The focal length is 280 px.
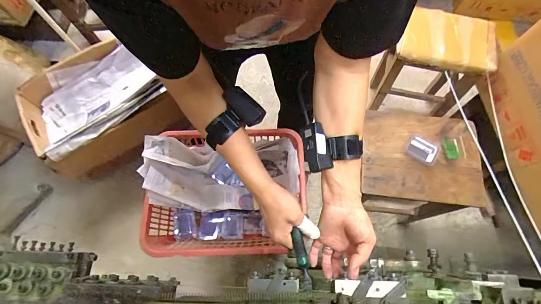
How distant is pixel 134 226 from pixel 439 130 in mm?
1261

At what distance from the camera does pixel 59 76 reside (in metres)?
1.223

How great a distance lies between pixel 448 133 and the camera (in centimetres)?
80.6

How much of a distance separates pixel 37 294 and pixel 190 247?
1.376 ft

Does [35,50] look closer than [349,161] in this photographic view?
No

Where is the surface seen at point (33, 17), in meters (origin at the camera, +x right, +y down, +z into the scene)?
(-1.172, -0.662, 1.382)

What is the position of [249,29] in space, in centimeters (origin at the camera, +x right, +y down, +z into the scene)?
(-3.8, -22.2, 50.7)

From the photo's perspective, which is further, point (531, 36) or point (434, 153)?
point (531, 36)

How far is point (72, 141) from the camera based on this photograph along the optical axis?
0.969 m

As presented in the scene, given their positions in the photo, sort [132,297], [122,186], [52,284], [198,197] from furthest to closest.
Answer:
[122,186], [198,197], [52,284], [132,297]

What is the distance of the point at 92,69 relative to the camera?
124.6 cm

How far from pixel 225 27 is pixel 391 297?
0.506m

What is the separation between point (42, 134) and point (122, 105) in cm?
45.8

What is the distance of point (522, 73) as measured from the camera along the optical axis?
91.1 centimetres

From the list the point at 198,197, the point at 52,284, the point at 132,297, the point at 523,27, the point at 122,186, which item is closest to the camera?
the point at 132,297

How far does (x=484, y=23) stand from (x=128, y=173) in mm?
1530

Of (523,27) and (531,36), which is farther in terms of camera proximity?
(523,27)

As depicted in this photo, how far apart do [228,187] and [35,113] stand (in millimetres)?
948

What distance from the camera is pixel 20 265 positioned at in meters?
0.462

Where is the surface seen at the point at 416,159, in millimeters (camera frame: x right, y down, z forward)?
(405, 22, 776)

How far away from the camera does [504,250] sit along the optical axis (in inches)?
43.24

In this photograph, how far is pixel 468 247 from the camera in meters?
1.150

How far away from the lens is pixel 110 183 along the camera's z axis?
1235mm
